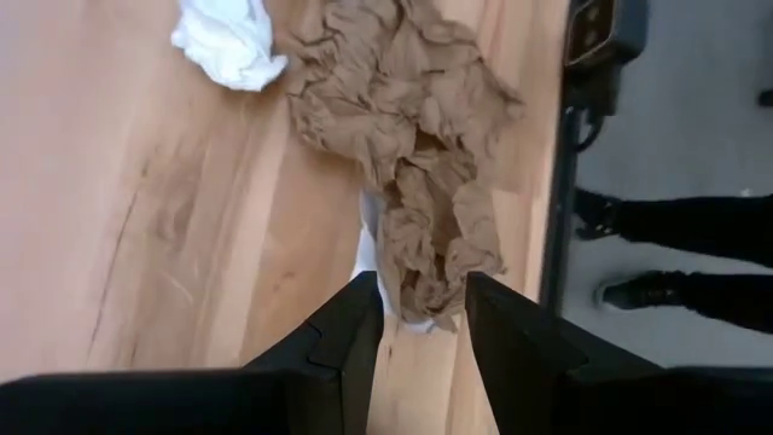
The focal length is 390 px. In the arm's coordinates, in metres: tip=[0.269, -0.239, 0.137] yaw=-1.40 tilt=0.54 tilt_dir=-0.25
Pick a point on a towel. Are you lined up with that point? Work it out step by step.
Towel: pixel (399, 109)
Going straight down, the gripper lands at: (352, 283)
Gap right in the picture ≈ 0.023 m
Gap up in the picture ≈ 0.106 m
Picture right, in the arm's axes = (cos(yaw), sin(yaw)) = (cos(-1.40), sin(-1.40)) = (0.170, -0.985)
Picture up, in the arm's axes = (-sin(yaw), cos(yaw)) = (0.985, 0.170)
Move = gap right * picture right + gap up * picture up = 0.023 * (0.170, -0.985) + 0.106 * (0.985, 0.170) = (0.108, -0.005) m
New position = tip + move = (0.269, -0.239) + (0.108, -0.005) = (0.377, -0.244) m
Length of the move = sqrt(0.108^2 + (-0.005)^2) = 0.108 m
Lined up (within 0.02 m)? 0.108 >= 0.02, so no
